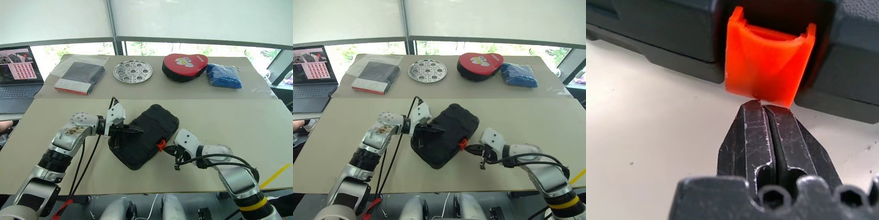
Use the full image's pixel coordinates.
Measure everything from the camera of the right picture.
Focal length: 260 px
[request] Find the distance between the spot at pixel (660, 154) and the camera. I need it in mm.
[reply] It's roughly 111 mm from the lens.
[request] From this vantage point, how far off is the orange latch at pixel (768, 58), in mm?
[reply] 70 mm or so.
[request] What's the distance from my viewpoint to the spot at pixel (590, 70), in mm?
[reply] I'd say 128 mm.
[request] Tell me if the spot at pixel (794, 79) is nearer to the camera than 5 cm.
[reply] No
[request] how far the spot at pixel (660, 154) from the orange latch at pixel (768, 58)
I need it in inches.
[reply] The distance is about 2.6 in.
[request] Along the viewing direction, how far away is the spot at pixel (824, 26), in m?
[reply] Around 0.068 m.
